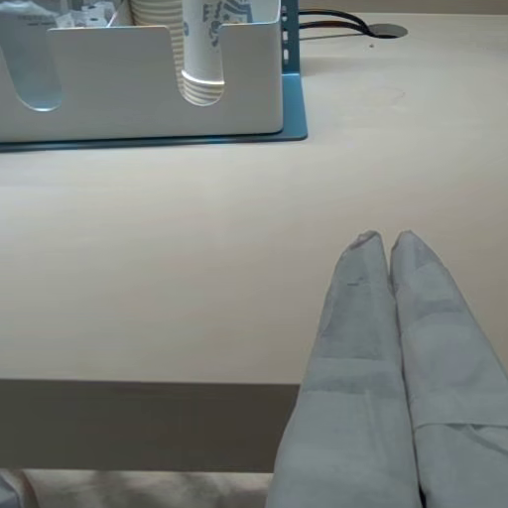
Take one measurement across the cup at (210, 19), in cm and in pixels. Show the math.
Physical size ≈ 5.8 cm
Opposite edges: (184, 21), (252, 18)
Size in the image = √((252 - 184)² + (21 - 18)²) = 68 px
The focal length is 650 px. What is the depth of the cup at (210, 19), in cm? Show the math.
Distance from the camera = focal length · physical size / size in the image = 650 · 5.8 / 68 = 55.4 cm
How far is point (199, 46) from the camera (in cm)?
55.3
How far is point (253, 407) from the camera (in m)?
0.385
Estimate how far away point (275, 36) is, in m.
0.549
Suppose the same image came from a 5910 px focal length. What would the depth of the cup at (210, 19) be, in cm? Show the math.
Distance from the camera = focal length · physical size / size in the image = 5910 · 5.8 / 68 = 504.1 cm
